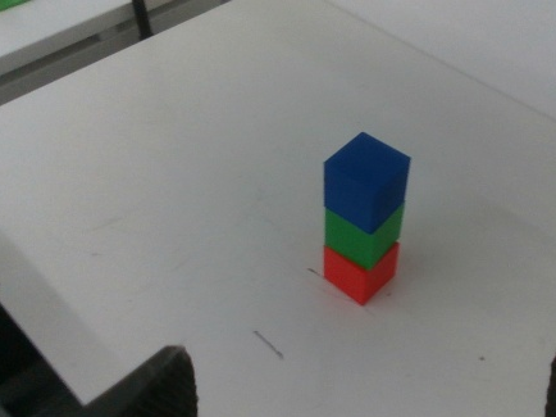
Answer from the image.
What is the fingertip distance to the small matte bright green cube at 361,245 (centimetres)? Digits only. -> 37.3
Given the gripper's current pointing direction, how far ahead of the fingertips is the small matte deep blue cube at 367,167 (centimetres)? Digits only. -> 34.0
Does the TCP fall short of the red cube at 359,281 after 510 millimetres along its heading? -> no
